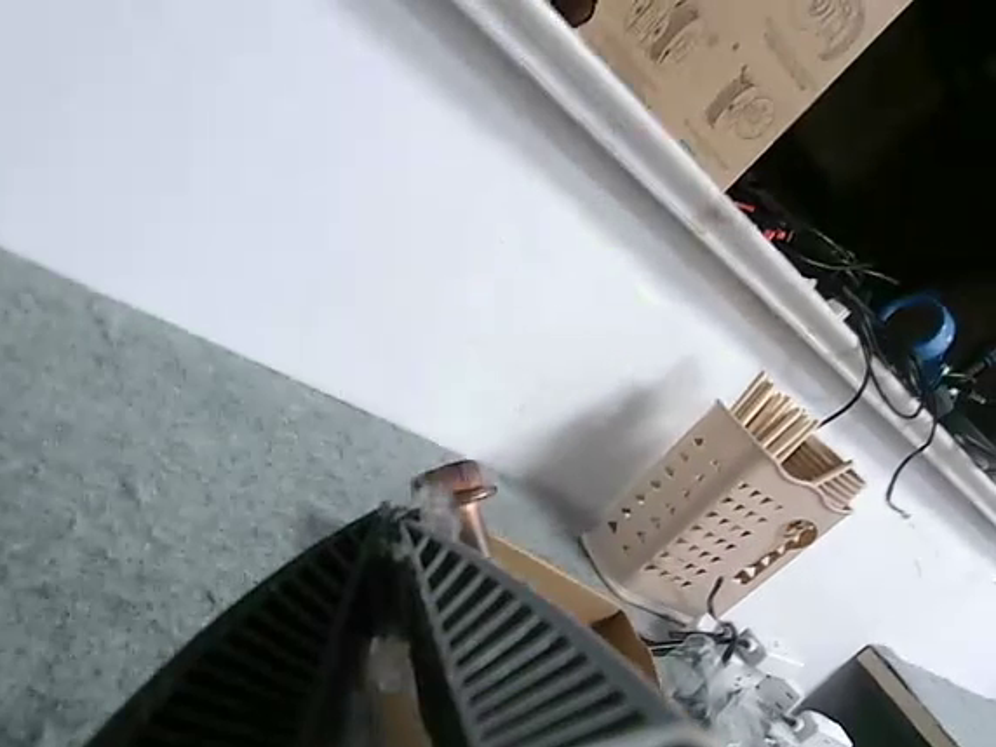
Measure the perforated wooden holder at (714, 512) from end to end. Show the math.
True size ~ 15.8 cm
Edges: (632, 598), (779, 462)
Apparent size = sqrt((779 - 632)**2 + (598 - 462)**2) = 200 px
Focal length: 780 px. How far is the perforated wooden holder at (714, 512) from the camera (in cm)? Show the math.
Distance from the camera = focal length * true size / apparent size = 780 * 15.8 / 200 = 61.6 cm
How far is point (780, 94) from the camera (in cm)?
56.9
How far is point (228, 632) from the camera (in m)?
0.10
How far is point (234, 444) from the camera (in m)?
0.41
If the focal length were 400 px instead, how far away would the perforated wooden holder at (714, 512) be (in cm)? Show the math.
Distance from the camera = focal length * true size / apparent size = 400 * 15.8 / 200 = 31.6 cm
